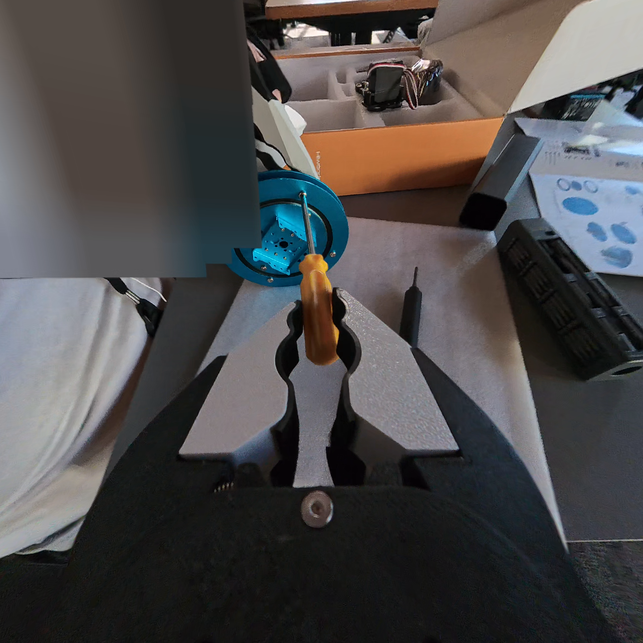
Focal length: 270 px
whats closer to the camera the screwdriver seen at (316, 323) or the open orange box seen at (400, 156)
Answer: The screwdriver.
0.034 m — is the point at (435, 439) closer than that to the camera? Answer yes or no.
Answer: No.
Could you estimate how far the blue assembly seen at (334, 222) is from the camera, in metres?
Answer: 0.235 m.
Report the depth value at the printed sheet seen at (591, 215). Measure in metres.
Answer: 0.345 m.
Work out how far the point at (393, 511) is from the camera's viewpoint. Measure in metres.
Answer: 0.050 m.
